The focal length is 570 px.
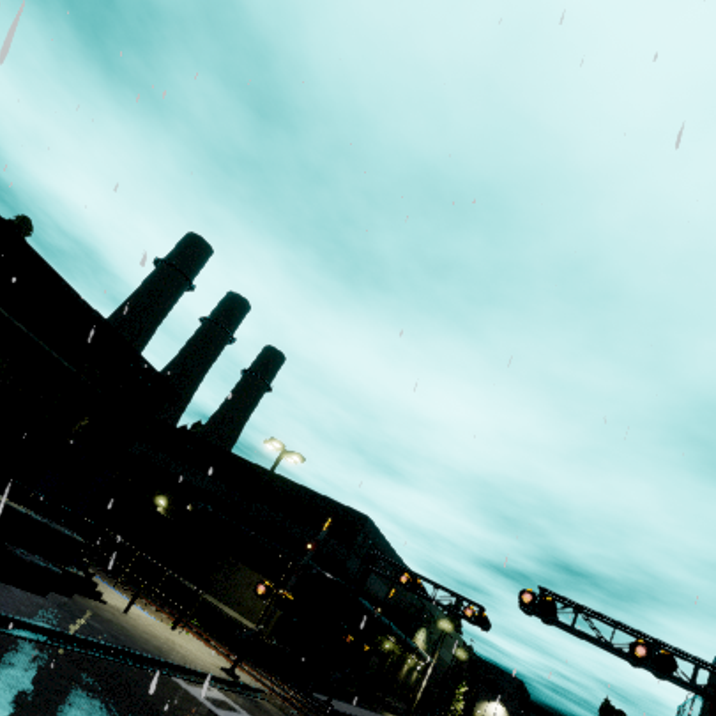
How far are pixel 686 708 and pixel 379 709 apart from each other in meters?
30.7

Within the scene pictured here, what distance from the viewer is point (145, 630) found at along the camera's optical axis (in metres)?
21.7

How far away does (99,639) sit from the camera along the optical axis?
16.1 m

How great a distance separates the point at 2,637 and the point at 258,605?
20870 mm

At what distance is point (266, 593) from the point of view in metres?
24.4

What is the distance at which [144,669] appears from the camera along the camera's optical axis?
17.0 metres

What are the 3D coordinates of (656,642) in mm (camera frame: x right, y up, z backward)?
(10799, -10450, -20389)

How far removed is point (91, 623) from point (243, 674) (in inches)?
405

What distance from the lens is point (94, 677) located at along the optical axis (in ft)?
44.5

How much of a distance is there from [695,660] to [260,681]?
1770cm

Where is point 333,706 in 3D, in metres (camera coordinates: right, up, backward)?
(-1.51, -20.58, -32.33)

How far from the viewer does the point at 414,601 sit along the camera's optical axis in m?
51.8

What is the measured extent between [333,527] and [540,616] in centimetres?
1819

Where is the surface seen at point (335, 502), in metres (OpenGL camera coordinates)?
(-1.69, -10.34, -39.07)

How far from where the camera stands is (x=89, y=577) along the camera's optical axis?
2090 centimetres

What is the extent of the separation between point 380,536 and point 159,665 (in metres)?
24.0

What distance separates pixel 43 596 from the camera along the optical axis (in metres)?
17.1

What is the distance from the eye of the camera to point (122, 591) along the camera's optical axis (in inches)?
1144
